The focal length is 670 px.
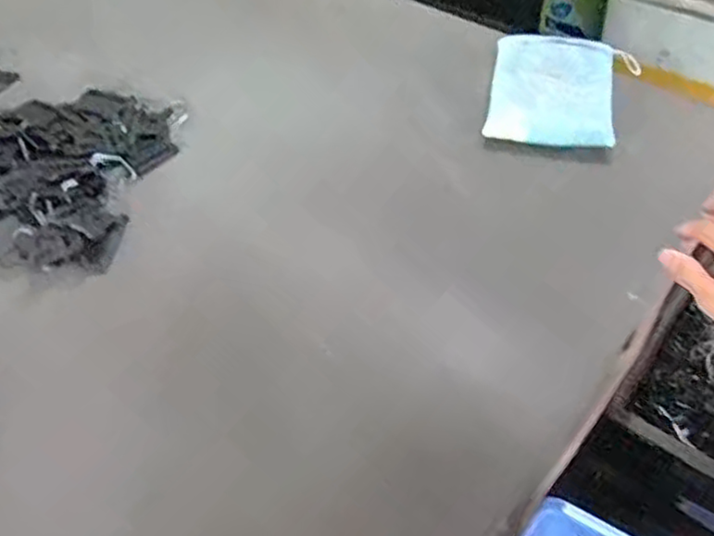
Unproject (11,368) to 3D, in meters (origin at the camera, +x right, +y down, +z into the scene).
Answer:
(-0.246, 0.075, 0.524)

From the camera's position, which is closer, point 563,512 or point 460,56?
point 563,512

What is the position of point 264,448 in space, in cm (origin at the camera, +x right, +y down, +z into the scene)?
(-7.1, 14.1, 53.2)

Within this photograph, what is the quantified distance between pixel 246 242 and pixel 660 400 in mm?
397

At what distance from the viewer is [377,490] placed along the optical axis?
530 mm

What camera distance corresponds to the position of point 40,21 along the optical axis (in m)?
0.93

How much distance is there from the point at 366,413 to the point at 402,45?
17.22 inches

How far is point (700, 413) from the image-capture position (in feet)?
1.87

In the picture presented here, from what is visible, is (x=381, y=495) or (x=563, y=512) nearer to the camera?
(x=563, y=512)

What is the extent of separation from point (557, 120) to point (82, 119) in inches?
17.67

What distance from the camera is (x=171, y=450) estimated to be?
517mm

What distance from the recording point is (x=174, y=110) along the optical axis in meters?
0.71

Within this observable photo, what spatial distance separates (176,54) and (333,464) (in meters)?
0.61

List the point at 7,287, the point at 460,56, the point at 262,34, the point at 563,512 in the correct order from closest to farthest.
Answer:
the point at 563,512, the point at 7,287, the point at 460,56, the point at 262,34

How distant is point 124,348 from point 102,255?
83 millimetres

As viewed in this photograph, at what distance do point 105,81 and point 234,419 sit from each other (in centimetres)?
54.4

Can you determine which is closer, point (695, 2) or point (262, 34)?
point (262, 34)

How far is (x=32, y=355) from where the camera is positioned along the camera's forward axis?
0.53 meters

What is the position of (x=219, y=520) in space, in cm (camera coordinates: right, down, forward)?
(-10.1, 18.8, 50.7)

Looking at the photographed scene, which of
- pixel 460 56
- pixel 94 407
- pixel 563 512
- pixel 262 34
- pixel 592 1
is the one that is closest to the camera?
pixel 563 512

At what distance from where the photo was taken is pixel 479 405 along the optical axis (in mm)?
538

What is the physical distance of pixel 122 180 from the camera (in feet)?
2.12

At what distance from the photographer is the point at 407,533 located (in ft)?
1.70
